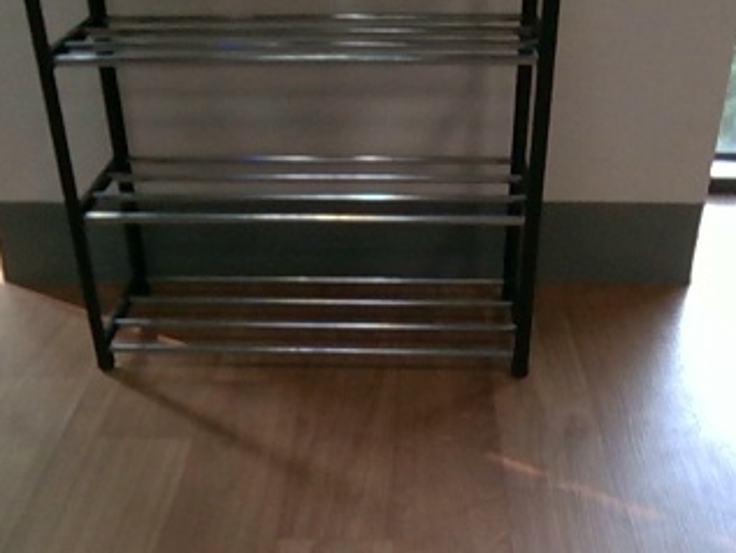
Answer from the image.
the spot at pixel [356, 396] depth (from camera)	41.2 in
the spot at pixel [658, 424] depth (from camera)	38.9 in
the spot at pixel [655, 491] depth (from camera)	34.9 in
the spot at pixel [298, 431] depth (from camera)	38.7 in
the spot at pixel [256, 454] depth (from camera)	37.3 in
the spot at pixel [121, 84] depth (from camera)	45.4 in
